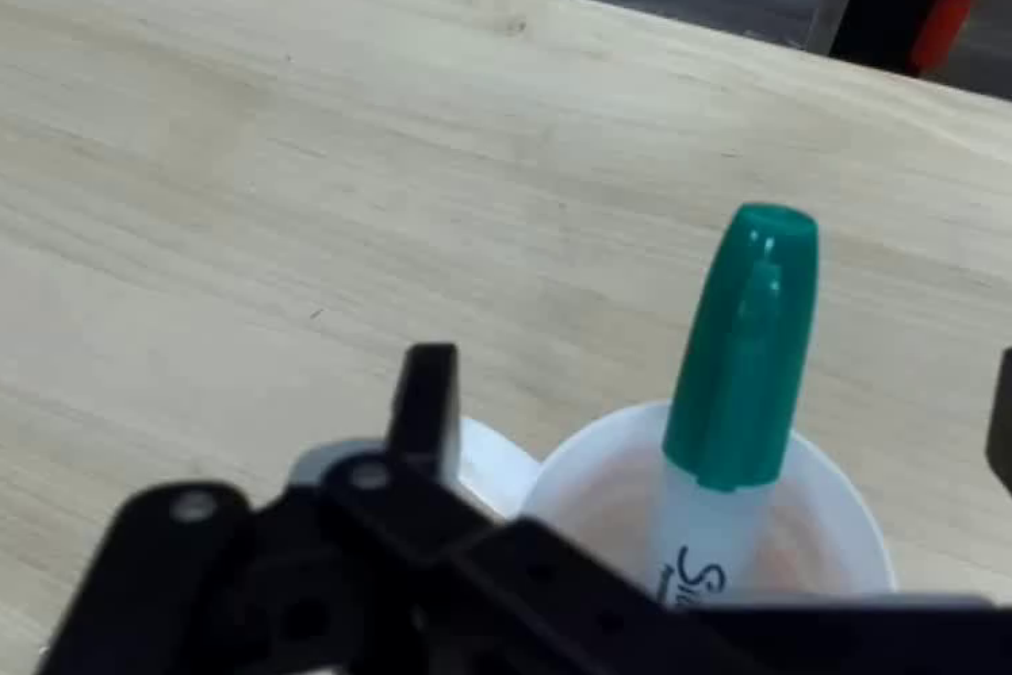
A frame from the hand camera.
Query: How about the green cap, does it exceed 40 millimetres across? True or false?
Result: false
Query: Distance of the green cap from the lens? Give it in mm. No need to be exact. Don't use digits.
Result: one hundred sixty-eight millimetres
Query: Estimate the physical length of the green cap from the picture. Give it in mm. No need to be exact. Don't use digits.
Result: fifty-one millimetres
